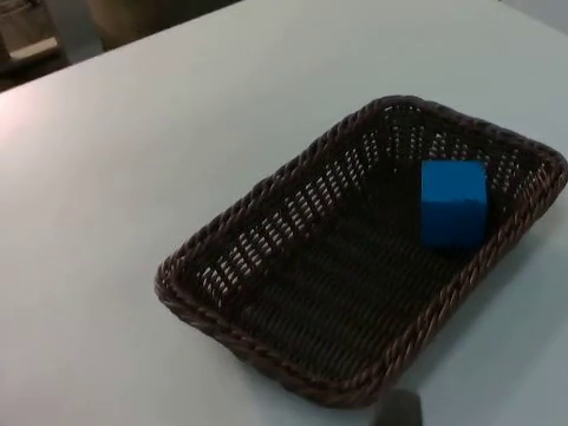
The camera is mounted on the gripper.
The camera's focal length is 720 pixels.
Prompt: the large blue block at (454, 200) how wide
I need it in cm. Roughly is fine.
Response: 5 centimeters

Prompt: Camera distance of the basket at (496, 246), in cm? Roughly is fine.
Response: 50 centimeters

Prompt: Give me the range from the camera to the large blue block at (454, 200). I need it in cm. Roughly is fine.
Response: 54 centimeters

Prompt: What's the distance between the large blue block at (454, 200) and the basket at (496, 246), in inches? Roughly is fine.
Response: 2 inches

